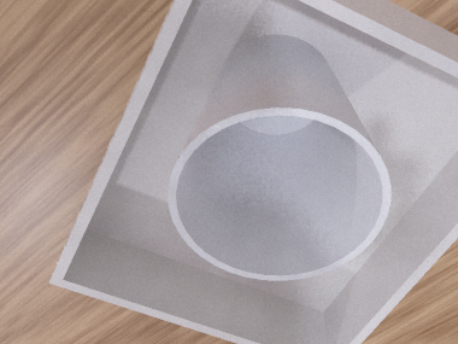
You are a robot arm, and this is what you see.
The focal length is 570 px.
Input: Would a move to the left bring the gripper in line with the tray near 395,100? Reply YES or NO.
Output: NO
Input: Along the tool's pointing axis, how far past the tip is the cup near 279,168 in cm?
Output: About 13.8 cm
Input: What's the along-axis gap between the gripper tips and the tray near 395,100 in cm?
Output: About 16.6 cm
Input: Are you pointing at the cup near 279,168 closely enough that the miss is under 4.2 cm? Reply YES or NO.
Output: NO
